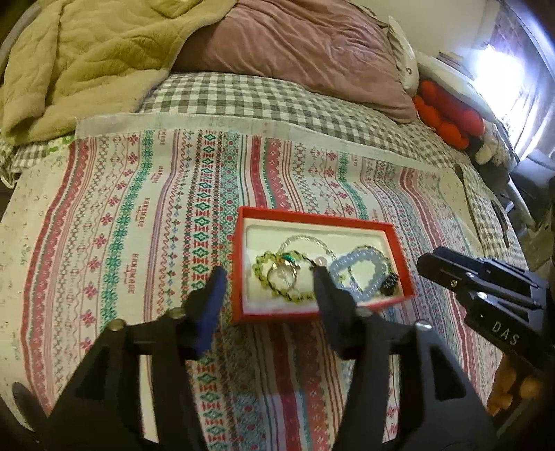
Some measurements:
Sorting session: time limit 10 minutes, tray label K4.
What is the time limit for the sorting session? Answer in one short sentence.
The time limit is 10 minutes.
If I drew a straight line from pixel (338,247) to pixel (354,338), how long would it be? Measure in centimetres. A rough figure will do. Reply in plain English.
roughly 15 centimeters
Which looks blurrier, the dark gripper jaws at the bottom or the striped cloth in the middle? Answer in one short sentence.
The dark gripper jaws look blurrier.
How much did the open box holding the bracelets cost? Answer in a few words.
Can't tell from the photo.
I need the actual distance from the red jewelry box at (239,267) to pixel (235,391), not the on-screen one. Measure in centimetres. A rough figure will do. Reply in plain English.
It's about 11 centimeters.
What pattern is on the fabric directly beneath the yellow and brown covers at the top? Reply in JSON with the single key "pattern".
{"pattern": "checkered"}
